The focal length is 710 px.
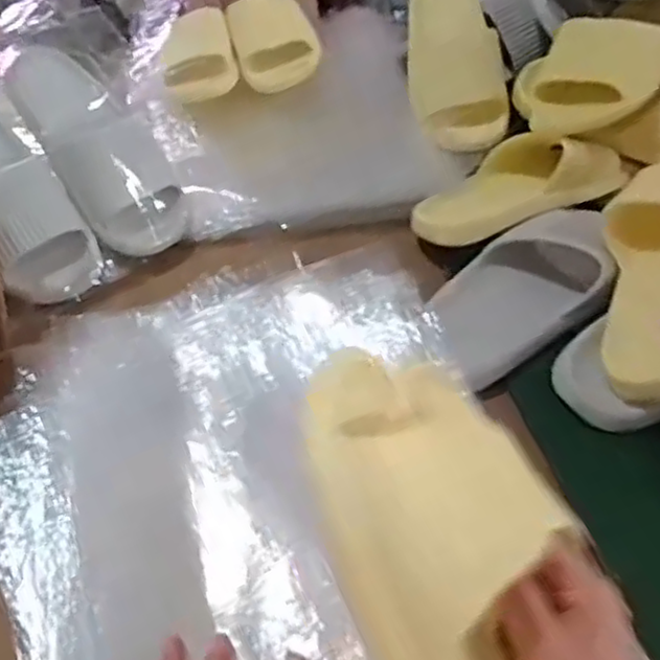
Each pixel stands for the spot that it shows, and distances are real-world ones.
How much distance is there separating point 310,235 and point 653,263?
312 millimetres

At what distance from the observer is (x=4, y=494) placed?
1.622ft

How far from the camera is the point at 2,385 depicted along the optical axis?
1.826 ft

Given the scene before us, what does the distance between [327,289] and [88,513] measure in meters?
0.275

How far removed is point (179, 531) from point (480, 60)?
64.9 centimetres

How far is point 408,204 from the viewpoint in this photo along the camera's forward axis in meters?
0.749

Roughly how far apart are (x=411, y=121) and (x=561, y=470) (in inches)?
14.84

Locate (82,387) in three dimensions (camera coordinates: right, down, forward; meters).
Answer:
(-0.197, 0.045, 0.547)

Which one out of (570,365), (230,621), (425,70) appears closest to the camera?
(230,621)

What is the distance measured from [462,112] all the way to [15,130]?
491mm

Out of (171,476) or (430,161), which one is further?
(430,161)

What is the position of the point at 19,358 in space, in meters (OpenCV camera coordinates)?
(-0.257, 0.023, 0.562)

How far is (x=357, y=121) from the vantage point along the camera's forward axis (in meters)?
0.785

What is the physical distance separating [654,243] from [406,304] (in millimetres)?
209

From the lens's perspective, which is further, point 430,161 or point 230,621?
point 430,161

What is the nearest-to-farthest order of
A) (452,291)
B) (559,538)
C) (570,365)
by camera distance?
(559,538), (570,365), (452,291)

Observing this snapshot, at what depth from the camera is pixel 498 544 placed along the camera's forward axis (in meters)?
0.367

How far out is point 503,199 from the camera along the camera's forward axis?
748mm

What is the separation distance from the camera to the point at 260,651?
47.5cm

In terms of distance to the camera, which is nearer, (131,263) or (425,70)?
(131,263)

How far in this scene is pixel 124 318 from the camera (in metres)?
0.604

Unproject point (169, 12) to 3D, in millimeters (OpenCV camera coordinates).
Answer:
(-203, -402, 855)

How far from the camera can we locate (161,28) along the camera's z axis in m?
0.838
